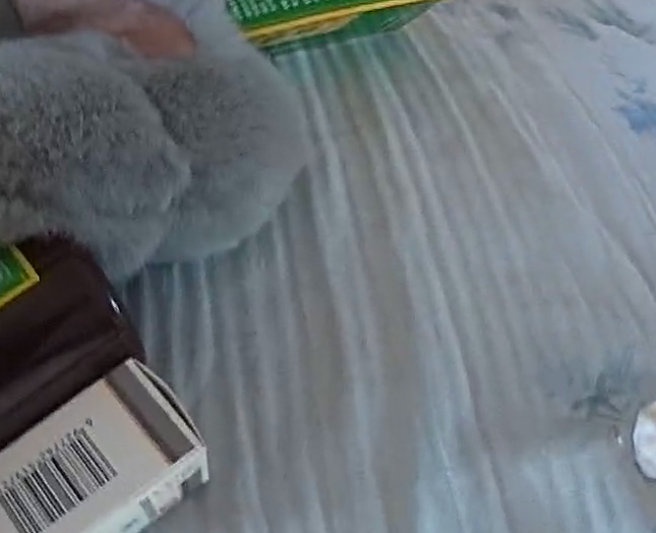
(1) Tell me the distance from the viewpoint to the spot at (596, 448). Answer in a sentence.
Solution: It's about 17.3 centimetres away.
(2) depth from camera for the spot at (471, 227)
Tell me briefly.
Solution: Approximately 22.1 centimetres.
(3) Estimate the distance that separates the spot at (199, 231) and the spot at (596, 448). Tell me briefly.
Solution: Around 13.4 centimetres, point to point.
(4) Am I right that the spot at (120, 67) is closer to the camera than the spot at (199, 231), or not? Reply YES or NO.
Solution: YES
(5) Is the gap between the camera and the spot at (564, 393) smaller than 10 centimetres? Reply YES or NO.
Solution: NO
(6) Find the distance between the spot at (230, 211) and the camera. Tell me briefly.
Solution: Somewhere near 17.8 centimetres.
